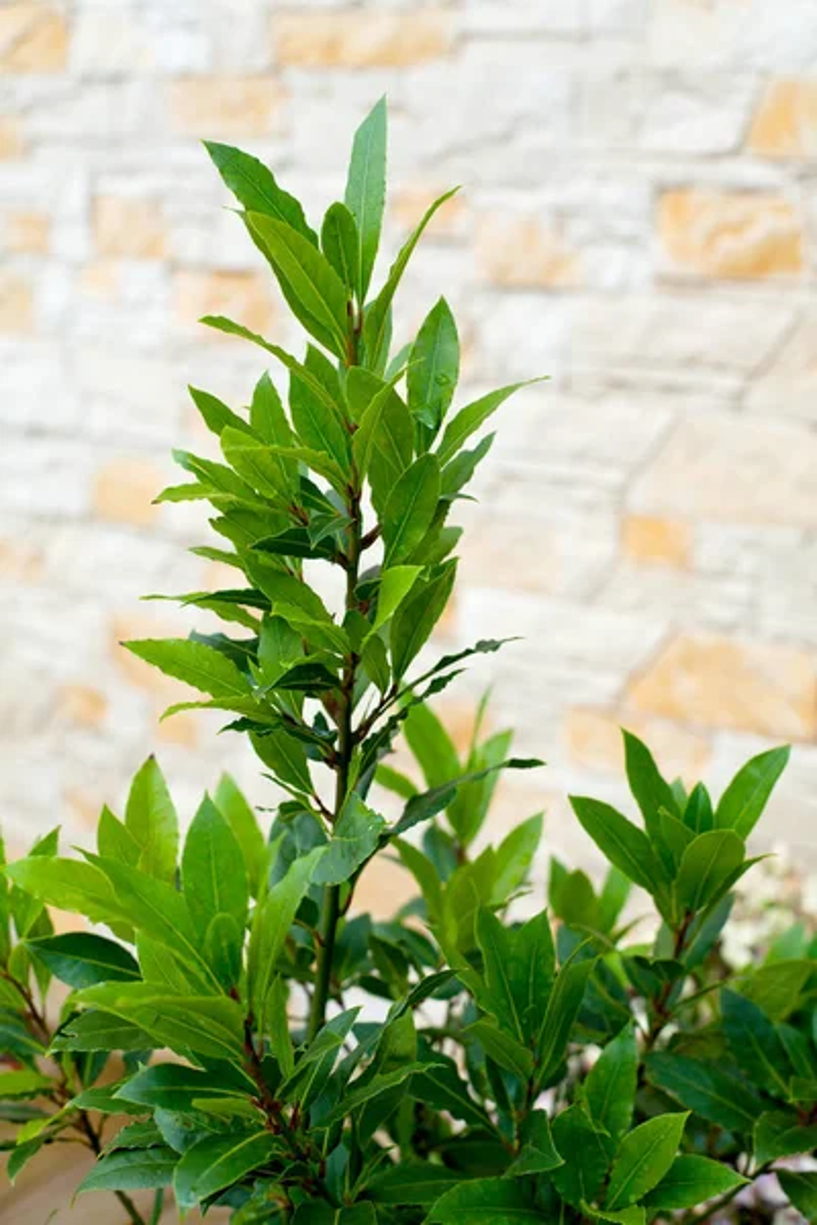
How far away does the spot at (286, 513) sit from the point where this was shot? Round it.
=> Depth: 36 in.
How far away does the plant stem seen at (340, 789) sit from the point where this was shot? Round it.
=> Depth: 37 in.
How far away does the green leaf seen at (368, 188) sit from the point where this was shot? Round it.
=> Depth: 36 in.
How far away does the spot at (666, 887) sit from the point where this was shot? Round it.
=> Depth: 38 in.
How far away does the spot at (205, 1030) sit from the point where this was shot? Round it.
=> Depth: 34 in.
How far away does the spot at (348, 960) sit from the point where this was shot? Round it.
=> Depth: 41 in.
